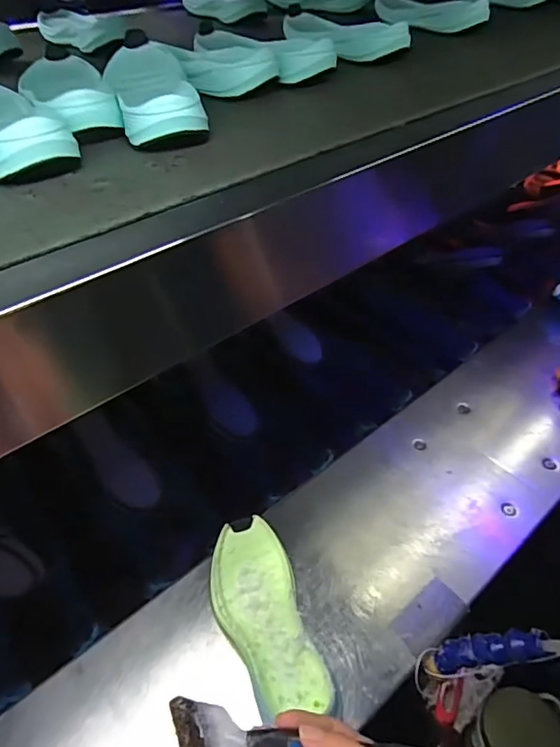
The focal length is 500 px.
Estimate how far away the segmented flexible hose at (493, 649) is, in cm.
45.4
